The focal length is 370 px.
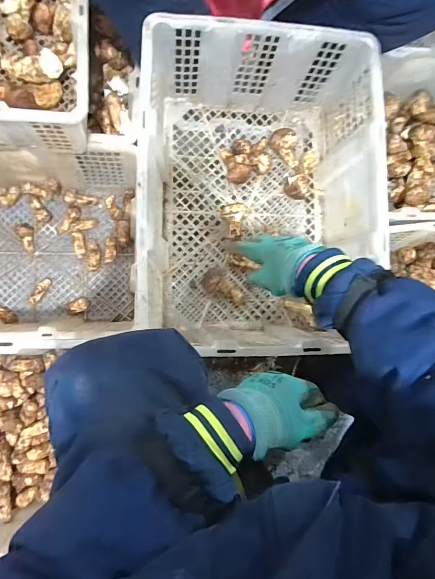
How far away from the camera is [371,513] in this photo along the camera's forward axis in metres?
0.250

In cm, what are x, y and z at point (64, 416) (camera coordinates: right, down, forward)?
(-14.7, 12.2, 35.3)

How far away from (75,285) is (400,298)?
0.640 metres

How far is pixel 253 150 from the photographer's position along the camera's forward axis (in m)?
0.656

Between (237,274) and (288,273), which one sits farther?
(237,274)

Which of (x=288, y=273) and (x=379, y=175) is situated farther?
(x=379, y=175)

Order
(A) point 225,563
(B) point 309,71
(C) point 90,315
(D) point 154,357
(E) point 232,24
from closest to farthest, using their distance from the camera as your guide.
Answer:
(A) point 225,563, (D) point 154,357, (E) point 232,24, (B) point 309,71, (C) point 90,315

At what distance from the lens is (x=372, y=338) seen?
34.4 centimetres

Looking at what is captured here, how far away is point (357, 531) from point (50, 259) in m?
0.739

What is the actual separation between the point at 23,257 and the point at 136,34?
0.482 m

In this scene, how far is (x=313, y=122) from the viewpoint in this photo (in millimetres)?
701

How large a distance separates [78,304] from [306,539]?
0.668 meters

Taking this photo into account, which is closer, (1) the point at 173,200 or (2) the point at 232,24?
(2) the point at 232,24

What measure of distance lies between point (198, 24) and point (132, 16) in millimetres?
91

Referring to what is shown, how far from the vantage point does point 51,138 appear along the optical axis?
57.1 cm

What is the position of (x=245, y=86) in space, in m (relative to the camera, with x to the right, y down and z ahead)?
(0.049, -0.360, 0.652)

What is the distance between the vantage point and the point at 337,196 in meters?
0.646

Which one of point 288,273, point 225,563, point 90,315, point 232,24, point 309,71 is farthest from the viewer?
point 90,315

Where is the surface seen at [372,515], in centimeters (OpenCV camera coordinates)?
(10.5, 15.3, 24.8)

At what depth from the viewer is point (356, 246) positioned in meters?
0.570

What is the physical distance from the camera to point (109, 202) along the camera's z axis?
2.592 ft

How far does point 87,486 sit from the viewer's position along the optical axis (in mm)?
299

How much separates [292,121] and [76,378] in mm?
599
